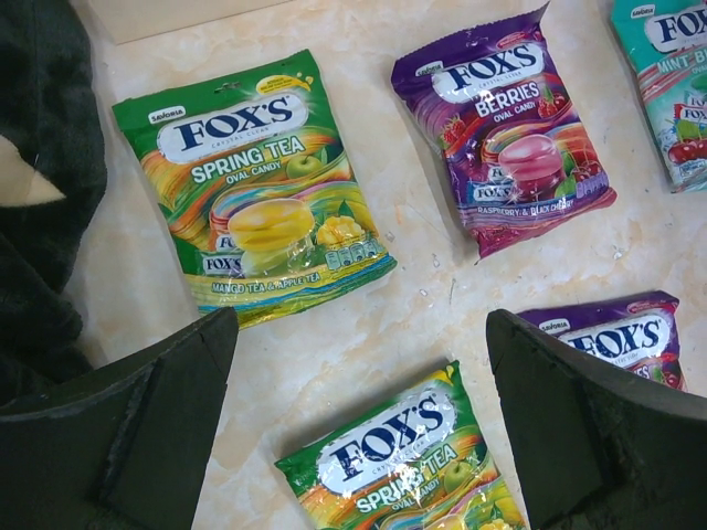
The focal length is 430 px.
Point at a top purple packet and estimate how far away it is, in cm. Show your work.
Location: (484, 93)
Edge pixels: (463, 31), (542, 233)
Apparent size = sqrt((542 - 463)^2 + (233 - 31)^2) = 217 px
Physical size: about 15.9 cm
Depth = focal length * physical size / apparent size = 430 * 15.9 / 217 = 31.5 cm
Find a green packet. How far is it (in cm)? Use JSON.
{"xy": [411, 466], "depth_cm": 26.9}
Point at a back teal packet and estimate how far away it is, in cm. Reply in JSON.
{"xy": [661, 32], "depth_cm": 35.3}
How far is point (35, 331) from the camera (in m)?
0.217
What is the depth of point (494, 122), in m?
0.309
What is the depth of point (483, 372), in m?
0.316
